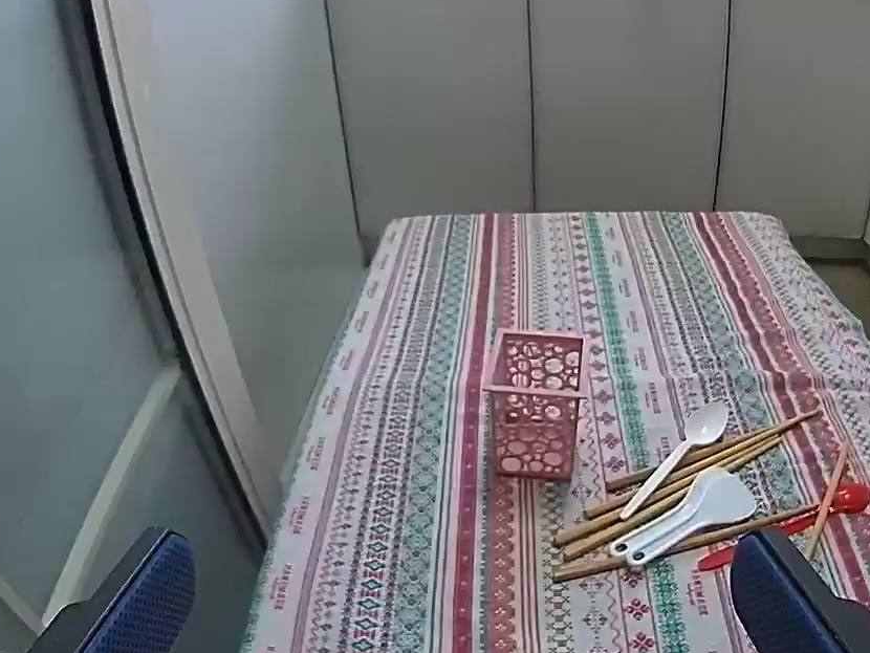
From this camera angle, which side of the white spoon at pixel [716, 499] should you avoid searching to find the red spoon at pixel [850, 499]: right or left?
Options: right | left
left
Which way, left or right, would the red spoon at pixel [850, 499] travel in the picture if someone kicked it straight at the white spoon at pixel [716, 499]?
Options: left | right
left
